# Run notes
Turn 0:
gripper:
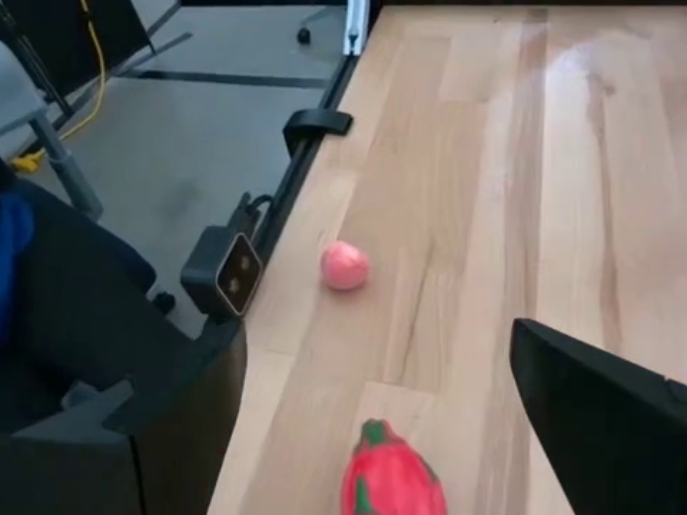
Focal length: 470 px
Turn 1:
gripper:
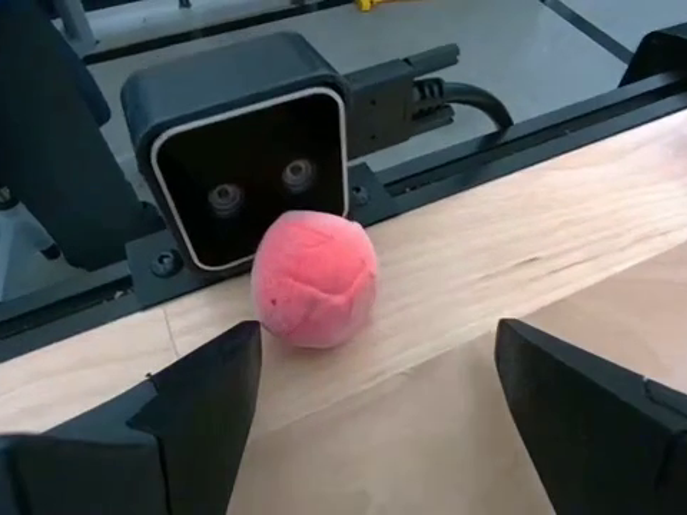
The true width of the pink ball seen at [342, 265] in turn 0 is 3 cm.
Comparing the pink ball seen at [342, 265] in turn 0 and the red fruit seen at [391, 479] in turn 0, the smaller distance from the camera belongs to the red fruit.
